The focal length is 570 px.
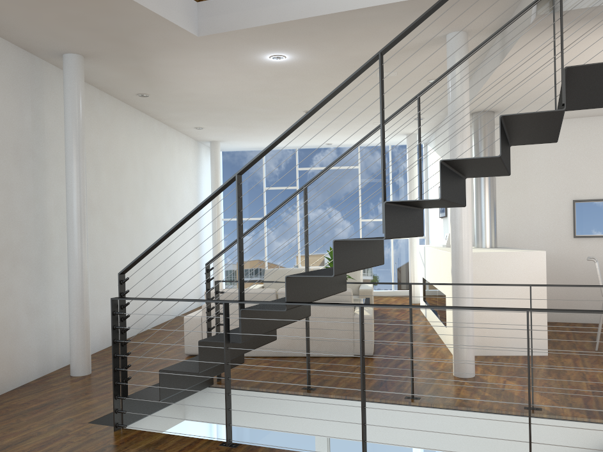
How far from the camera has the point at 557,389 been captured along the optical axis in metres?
3.56

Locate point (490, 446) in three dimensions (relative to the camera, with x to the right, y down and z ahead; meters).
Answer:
(1.08, 1.26, 3.20)

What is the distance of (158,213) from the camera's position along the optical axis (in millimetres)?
6696

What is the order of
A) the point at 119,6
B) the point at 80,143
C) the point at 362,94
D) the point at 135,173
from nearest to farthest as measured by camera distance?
the point at 119,6, the point at 80,143, the point at 362,94, the point at 135,173

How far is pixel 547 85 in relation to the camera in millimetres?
4660

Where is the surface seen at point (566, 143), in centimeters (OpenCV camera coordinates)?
(286, -89, 609)

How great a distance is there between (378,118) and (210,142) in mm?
2717

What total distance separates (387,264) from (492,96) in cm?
444

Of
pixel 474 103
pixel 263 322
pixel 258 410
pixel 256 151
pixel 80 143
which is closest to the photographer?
pixel 263 322

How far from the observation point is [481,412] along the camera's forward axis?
323 centimetres

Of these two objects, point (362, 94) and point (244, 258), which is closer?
point (362, 94)

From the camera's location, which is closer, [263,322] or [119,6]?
[263,322]

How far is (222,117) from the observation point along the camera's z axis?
666 cm

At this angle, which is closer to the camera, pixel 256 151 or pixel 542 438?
pixel 542 438

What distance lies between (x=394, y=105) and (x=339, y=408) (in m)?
3.72

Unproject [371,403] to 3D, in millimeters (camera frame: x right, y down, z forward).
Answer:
(430, 1092, 3469)

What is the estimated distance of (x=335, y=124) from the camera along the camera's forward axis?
7.26m

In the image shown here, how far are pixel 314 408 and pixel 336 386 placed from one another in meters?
0.23

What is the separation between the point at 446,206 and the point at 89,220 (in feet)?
10.9

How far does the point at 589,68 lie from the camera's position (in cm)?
225

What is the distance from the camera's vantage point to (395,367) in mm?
4260

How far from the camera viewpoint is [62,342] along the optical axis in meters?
4.55

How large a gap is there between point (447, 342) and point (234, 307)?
6.12 feet
